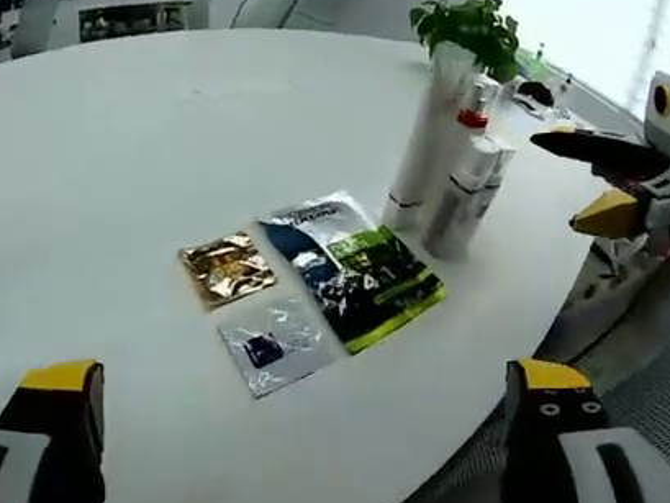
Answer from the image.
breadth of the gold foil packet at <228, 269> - 62 mm
